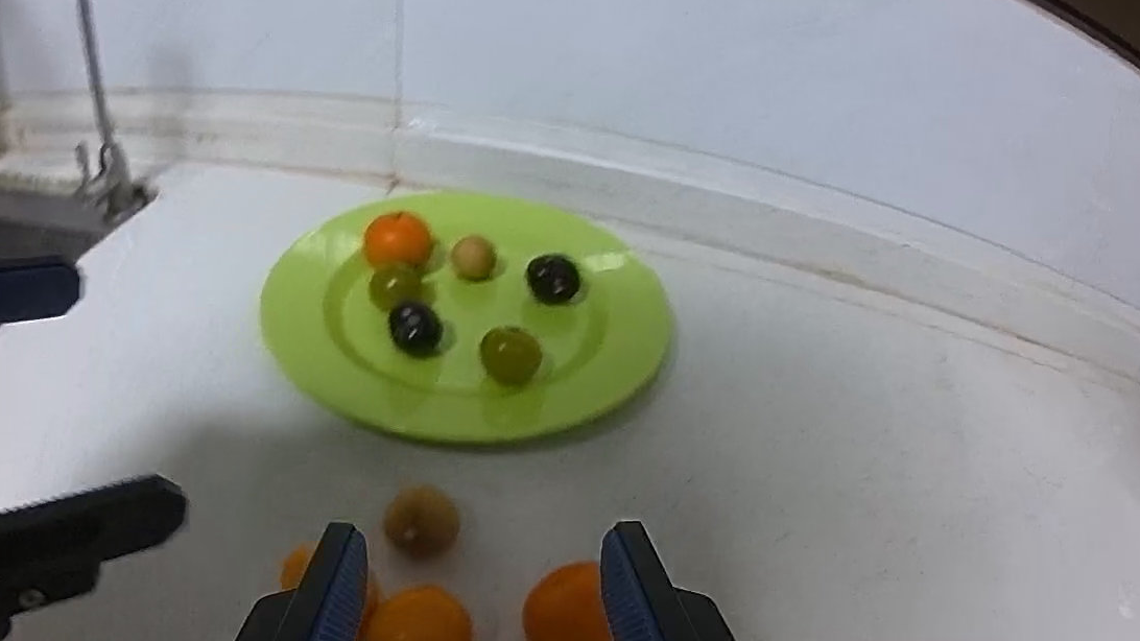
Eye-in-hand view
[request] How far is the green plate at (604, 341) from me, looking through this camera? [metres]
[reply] 0.328 metres
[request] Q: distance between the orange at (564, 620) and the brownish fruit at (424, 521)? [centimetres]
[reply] 6.5 centimetres
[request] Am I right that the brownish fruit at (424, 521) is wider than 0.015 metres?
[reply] yes
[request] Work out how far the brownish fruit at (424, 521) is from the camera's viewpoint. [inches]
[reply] 9.0 inches
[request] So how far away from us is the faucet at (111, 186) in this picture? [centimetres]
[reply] 44.1 centimetres
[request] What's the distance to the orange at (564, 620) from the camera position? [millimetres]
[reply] 192 millimetres
